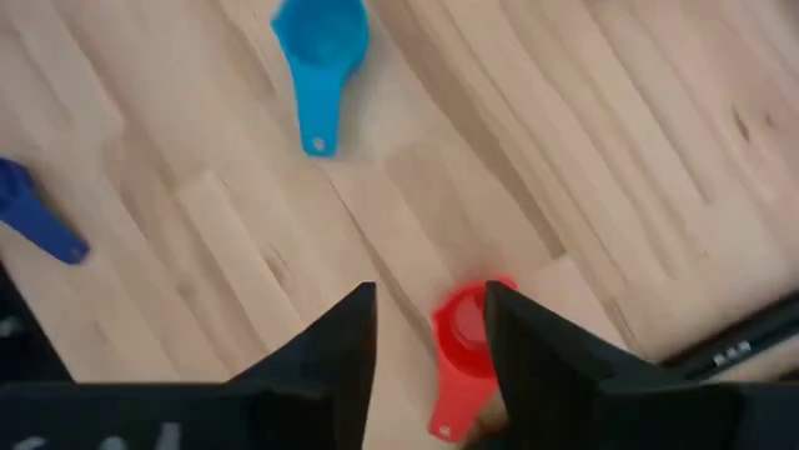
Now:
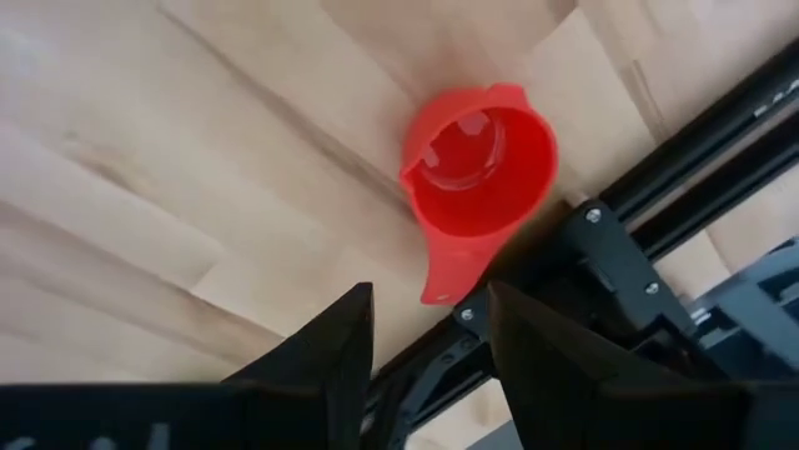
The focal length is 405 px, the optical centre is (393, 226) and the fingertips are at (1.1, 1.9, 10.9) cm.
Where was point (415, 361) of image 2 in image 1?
out of view
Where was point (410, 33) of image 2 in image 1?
[461, 244]
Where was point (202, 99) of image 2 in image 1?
[339, 245]
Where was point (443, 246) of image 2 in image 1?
[449, 376]
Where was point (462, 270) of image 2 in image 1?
[461, 407]
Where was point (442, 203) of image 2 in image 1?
[456, 347]
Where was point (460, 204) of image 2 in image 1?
[468, 354]
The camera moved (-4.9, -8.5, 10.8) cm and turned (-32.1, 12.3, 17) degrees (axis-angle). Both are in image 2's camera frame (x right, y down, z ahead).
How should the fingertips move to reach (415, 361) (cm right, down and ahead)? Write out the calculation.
Match in image 1: out of view, so can't triangulate
Estimated depth ≈ 32.5 cm
Right of the camera = (x - centre x) · depth / focal length = (415 - 393) · 32.5 / 405 = 1.8 cm
Down from the camera = (y - centre y) · depth / focal length = (361 - 226) · 32.5 / 405 = 10.8 cm
Offset = (right, down, depth) - fingertips = (1.8, 10.8, 32.5) - (1.1, 1.9, 10.9) = (0.7, 8.9, 21.6) cm
Would the fingertips close on that exact spot? no
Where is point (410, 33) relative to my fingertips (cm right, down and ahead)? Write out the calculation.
Match in image 1: (461, 244)
Lens distortion: small
Corrected for the turn = (461, 244) rotated by (32.1, -12.3, -17) degrees = (341, -11)
Shift in x = 341 - 410 = -69 px
Pixels from centre = 341 - 393 = -52 px
Depth = (focal length · move right - pixels from centre · move ahead) / shift = (405 · (-4.9) - (-52) · 10.8) / (-69) = (-1984.5 - (-561.6)) / (-69) = -1422.9 / (-69) = 20.6 cm
Right of the camera = (x - centre x) · depth / focal length = (410 - 393) · 20.6 / 405 = 0.9 cm
Down from the camera = (y - centre y) · depth / focal length = (33 - 226) · 20.6 / 405 = -9.8 cm
Offset = (right, down, depth) - fingertips = (0.9, -9.8, 20.6) - (1.1, 1.9, 10.9) = (-0.2, -11.7, 9.7) cm
Would the fingertips close on that exact spot? no
